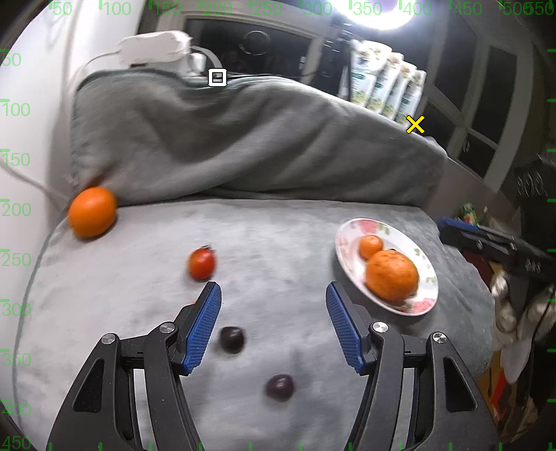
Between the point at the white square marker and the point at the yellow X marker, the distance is 157.1 cm.
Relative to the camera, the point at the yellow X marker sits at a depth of 117.6 cm.
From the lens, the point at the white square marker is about 22.6 cm away.
